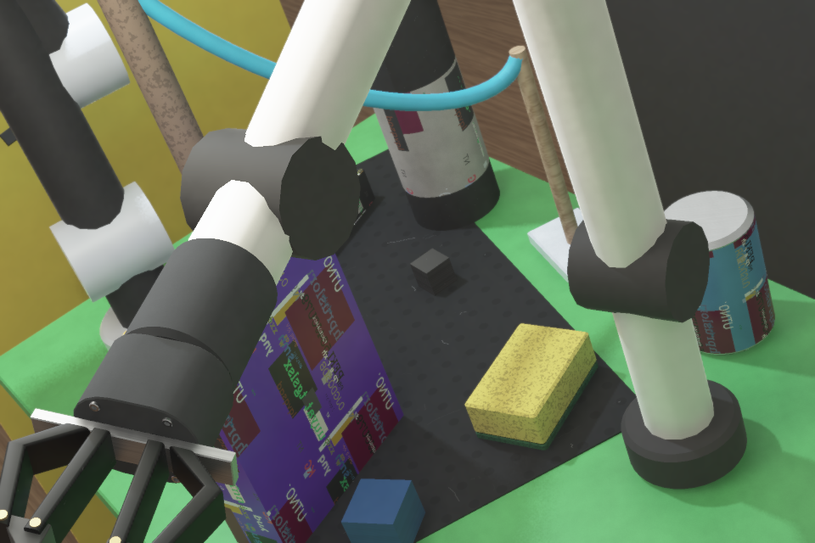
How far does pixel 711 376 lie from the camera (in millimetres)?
1064

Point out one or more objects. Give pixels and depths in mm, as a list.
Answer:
- block [384,512]: 1003 mm
- can [733,273]: 1027 mm

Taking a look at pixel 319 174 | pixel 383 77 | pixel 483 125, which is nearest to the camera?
pixel 319 174

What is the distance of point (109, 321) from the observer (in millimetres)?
1324

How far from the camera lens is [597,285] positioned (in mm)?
901

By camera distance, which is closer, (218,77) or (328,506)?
(328,506)

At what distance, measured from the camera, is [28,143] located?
1205 millimetres

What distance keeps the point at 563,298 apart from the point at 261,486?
33.4 centimetres

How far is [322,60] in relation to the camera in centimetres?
70.8

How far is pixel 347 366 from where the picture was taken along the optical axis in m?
1.070

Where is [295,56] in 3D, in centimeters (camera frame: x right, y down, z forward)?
(-5.7, -11.1, 71.3)

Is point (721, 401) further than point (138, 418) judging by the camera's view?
Yes

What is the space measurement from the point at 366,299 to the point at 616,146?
0.492m

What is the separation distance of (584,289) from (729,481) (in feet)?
0.613

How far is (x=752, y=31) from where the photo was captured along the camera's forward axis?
4.794 feet

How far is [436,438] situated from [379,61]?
450 mm

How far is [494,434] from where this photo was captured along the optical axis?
107.2cm

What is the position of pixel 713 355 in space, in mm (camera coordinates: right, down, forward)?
(239, 65, 1082)
